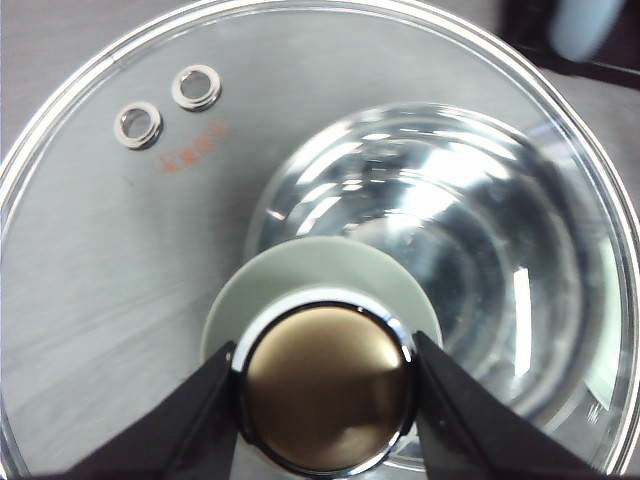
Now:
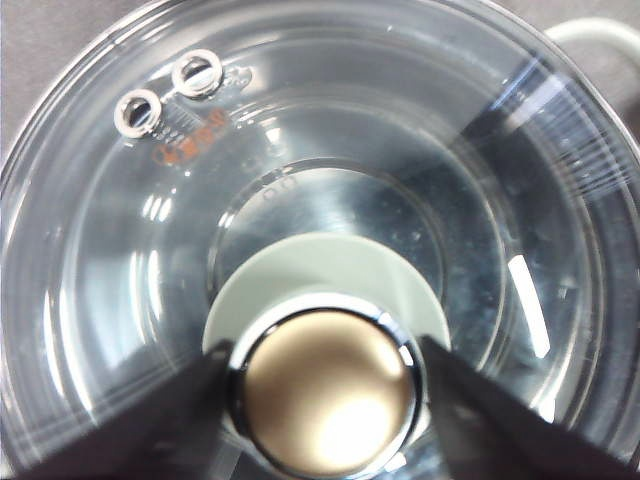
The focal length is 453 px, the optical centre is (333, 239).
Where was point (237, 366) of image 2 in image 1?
moved
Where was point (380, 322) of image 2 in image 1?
moved
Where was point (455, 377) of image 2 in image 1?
on the gripper
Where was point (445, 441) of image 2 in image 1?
on the gripper
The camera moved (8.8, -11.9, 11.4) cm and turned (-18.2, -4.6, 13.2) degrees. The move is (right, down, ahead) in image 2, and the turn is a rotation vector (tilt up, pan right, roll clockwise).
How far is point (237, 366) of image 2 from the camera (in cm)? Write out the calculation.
In image 1: it moved, so can't triangulate
Depth ≈ 10.5 cm
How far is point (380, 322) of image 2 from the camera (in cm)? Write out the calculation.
In image 1: it moved, so can't triangulate
Depth ≈ 10.4 cm
